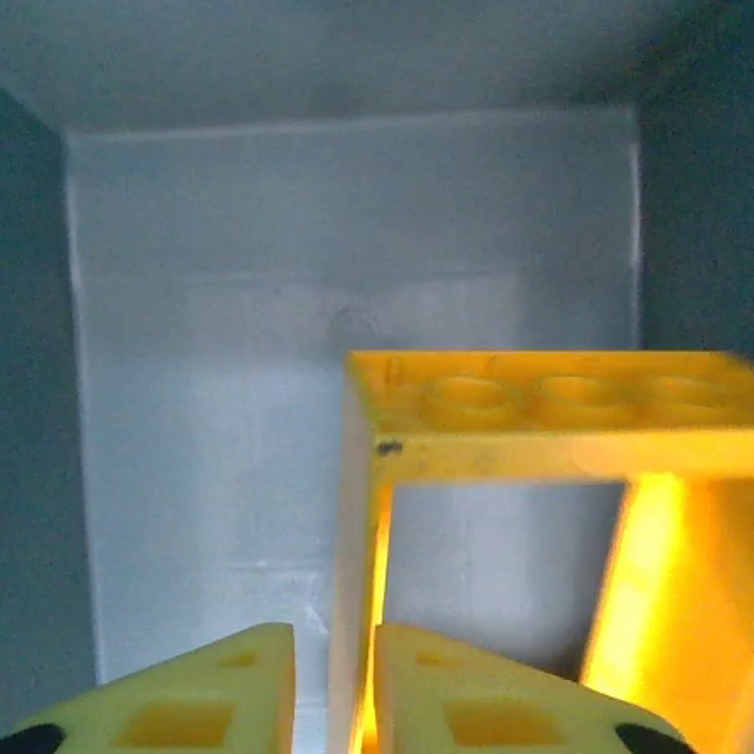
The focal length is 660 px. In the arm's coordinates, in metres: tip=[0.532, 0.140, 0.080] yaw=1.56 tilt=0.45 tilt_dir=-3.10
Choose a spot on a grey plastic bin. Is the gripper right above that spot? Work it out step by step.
Grey plastic bin: at (204, 303)
Spot straight below the gripper: (339, 556)
Gap right in the image ≈ -0.030 m
Gap up in the image ≈ 0.060 m
Image right, in the arm's axes = (cos(yaw), sin(yaw)) = (cos(1.56), sin(1.56)) = (0.011, 1.000)
Image up, in the arm's axes = (-sin(yaw), cos(yaw)) = (-1.000, 0.011)
Move = gap right × image right + gap up × image up = -0.030 × (0.011, 1.000) + 0.060 × (-1.000, 0.011) = (-0.060, -0.029) m
Target = tip + move = (0.532, 0.140) + (-0.060, -0.029) = (0.472, 0.111) m
Length of the move = √((-0.060)² + (-0.029)²) = 0.067 m
Lined up (within 0.02 m)? 0.067 ≥ 0.02, so no
